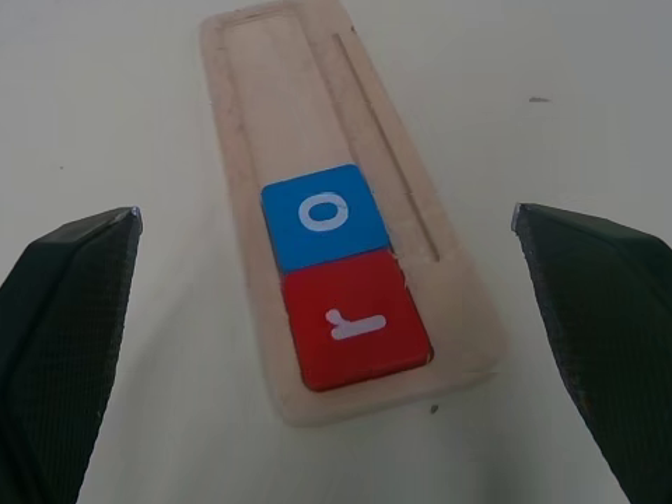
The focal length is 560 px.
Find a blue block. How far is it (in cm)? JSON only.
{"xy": [321, 216], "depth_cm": 15.1}
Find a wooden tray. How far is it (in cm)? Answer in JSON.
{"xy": [303, 107], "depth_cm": 19.6}
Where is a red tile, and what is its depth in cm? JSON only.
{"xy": [356, 325], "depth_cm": 13.0}
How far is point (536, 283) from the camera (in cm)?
9.9
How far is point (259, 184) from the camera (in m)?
0.17
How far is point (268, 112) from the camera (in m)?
0.20
